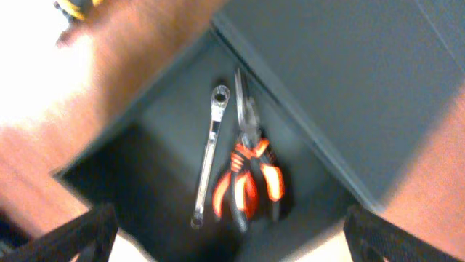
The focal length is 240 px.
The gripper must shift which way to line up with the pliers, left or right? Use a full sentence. To line up with the pliers, the gripper must shift right.
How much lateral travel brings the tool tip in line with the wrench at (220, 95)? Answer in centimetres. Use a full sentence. Measured sideways from the fingers, the position of the wrench is 1.2 centimetres left.
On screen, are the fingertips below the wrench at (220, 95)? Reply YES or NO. YES.
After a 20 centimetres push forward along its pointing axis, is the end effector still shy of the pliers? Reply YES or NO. NO
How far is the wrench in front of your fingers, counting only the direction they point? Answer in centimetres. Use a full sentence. The fingertips would draw level with the wrench after a forward move of 17.2 centimetres.
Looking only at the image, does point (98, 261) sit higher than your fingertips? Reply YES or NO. NO.
